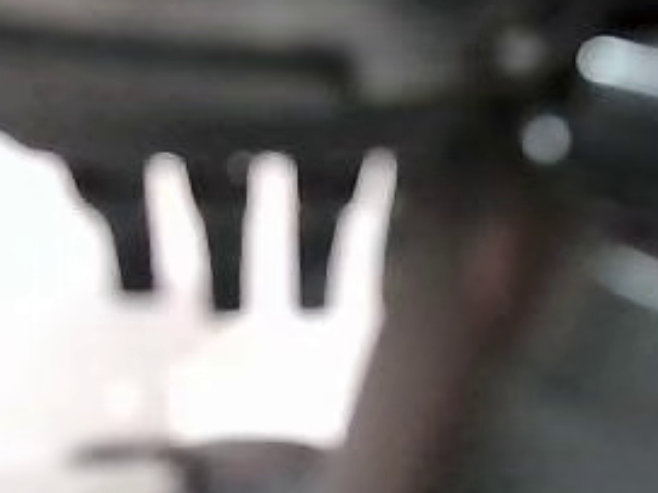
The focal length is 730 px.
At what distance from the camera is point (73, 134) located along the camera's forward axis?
68 mm

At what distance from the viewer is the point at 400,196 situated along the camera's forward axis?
2.73 inches

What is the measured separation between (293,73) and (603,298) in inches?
1.08

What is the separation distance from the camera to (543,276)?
0.05m

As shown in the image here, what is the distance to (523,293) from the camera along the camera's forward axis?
0.05 m

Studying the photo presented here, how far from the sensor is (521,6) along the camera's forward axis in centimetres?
5.2

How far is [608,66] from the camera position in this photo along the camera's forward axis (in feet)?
0.18

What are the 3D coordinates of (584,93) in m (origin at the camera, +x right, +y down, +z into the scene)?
(0.018, -0.010, 0.056)

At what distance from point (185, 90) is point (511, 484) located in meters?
0.04

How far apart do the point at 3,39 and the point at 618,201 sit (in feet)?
0.14

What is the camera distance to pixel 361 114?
0.06 m

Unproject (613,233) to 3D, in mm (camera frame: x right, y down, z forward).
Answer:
(17, -1, 46)

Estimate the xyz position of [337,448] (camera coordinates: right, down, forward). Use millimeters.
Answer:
(1, 18, 65)

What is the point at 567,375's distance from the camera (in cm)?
4.6

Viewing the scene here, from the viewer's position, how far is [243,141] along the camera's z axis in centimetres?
6.9

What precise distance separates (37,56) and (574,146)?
3.9cm

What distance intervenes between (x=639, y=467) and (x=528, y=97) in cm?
2.8

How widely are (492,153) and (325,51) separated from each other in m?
0.01
